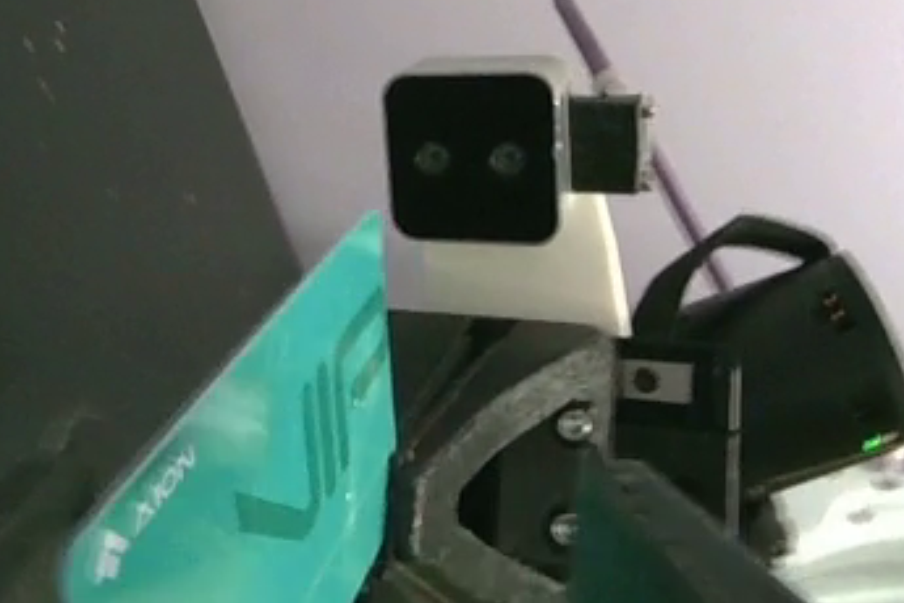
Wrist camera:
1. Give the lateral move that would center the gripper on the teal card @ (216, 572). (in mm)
Left: 12mm.
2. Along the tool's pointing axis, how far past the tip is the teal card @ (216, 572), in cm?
0.6cm.
